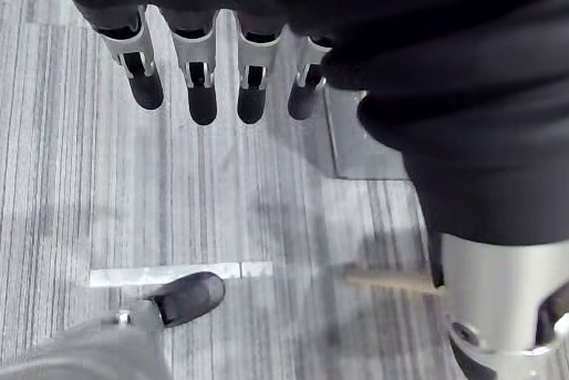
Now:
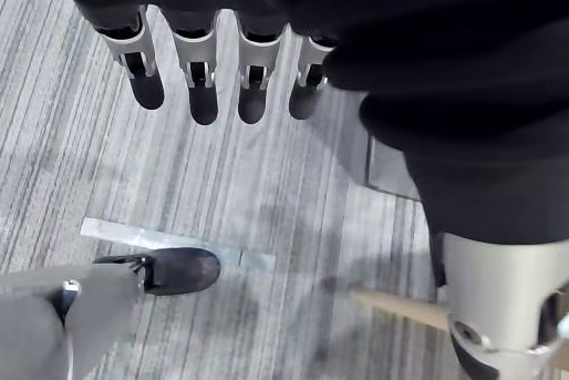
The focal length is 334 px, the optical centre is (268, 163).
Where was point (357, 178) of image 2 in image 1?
[327, 173]
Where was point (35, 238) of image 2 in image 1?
[51, 301]
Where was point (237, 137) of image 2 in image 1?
[211, 161]
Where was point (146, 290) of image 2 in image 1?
[164, 325]
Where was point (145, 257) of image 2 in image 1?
[154, 297]
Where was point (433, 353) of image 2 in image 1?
[434, 312]
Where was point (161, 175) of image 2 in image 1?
[151, 215]
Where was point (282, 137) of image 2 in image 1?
[252, 151]
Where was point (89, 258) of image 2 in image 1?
[103, 307]
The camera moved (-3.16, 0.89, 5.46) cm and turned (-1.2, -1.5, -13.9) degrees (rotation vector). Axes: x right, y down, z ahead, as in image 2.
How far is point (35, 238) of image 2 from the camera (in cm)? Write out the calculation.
Match in image 1: (51, 301)
Lens distortion: small
Corrected for the turn = (51, 301) rotated by (1.2, 1.5, 13.9) degrees = (39, 237)
Disparity in x = 39 − 35 = 4 px, too small to triangulate
Depth by eye ≈ 50.0 cm
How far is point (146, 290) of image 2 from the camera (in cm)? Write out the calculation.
Match in image 1: (164, 325)
Lens distortion: small
Corrected for the turn = (164, 325) rotated by (1.2, 1.5, 13.9) degrees = (140, 287)
Disparity in x = 140 − 146 = -6 px, too small to triangulate
Depth by eye ≈ 49.1 cm
